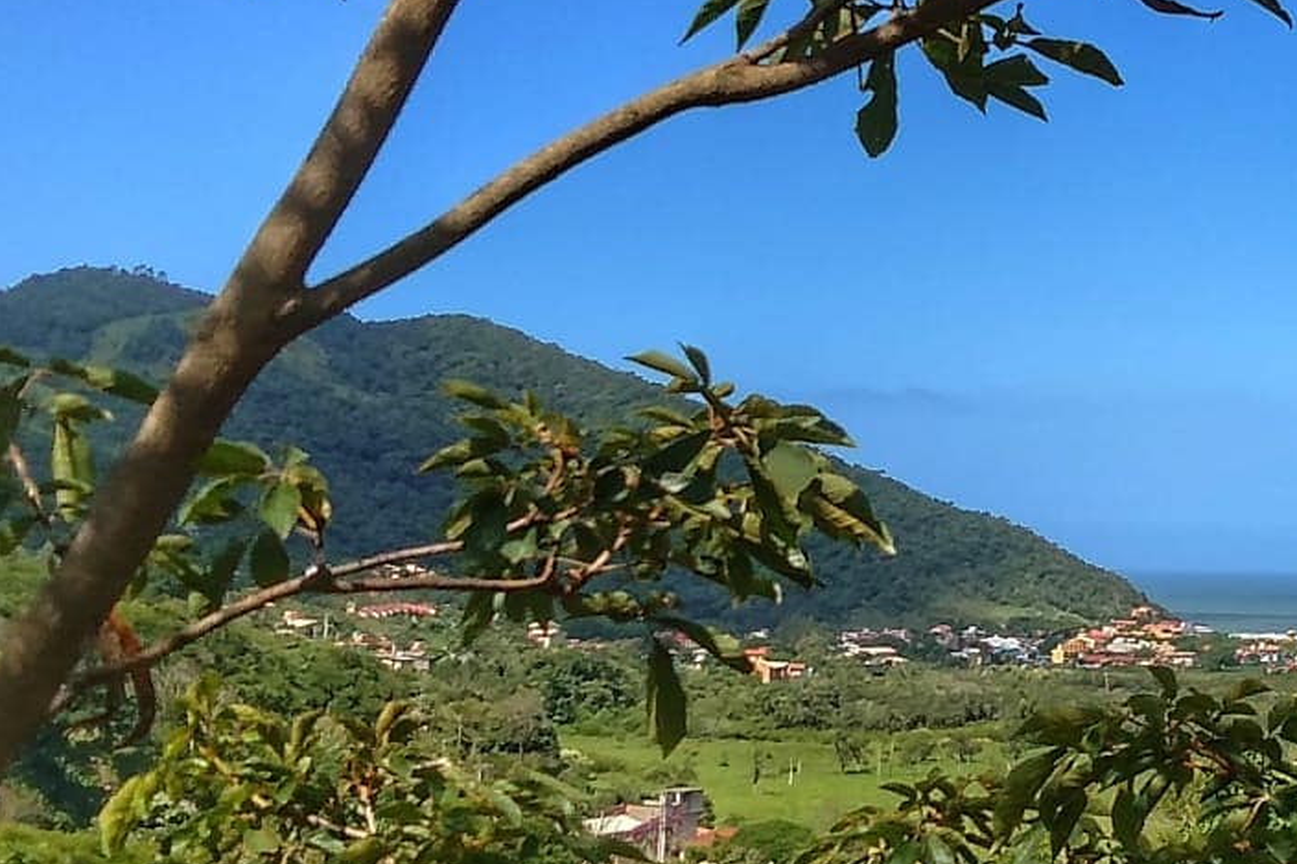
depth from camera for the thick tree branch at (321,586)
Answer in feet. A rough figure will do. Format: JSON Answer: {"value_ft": 10}
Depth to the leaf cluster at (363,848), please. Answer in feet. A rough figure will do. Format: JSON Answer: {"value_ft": 10}
